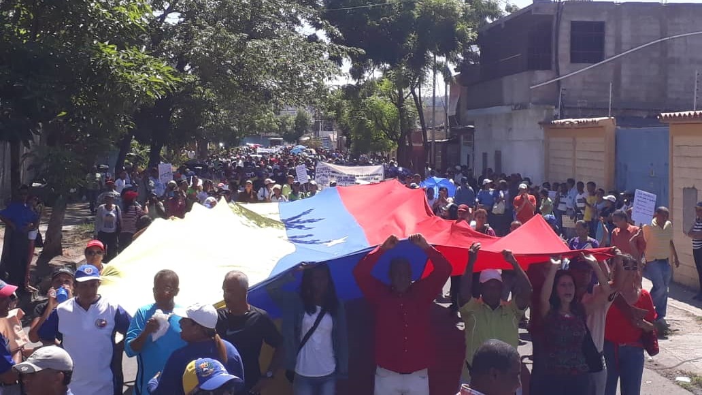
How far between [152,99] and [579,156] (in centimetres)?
1280

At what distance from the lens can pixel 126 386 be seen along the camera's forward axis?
7.68 metres

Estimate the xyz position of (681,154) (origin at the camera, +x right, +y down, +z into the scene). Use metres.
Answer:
(6.19, -0.81, 14.09)

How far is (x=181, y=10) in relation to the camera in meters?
20.2

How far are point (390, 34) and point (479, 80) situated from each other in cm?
455

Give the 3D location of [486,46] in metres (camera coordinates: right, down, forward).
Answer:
(5.76, -6.39, 31.97)

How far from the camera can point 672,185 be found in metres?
14.4

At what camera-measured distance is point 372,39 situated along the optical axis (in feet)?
112

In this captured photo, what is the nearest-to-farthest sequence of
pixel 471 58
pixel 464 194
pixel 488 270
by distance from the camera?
pixel 488 270 < pixel 464 194 < pixel 471 58

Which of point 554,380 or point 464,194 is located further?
point 464,194

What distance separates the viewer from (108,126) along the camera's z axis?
1237cm

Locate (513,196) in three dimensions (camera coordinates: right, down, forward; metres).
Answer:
(3.81, -0.02, 17.61)

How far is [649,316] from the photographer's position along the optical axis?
20.6 ft

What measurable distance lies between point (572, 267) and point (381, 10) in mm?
29081

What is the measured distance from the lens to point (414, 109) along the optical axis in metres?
41.5

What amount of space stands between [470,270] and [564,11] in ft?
71.1

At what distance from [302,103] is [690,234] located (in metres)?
12.2

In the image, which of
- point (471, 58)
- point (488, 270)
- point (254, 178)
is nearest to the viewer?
point (488, 270)

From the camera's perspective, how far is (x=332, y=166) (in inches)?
826

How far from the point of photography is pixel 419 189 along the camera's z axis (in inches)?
431

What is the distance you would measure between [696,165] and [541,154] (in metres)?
11.5

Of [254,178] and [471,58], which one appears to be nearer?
[254,178]

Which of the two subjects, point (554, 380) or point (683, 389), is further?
point (683, 389)
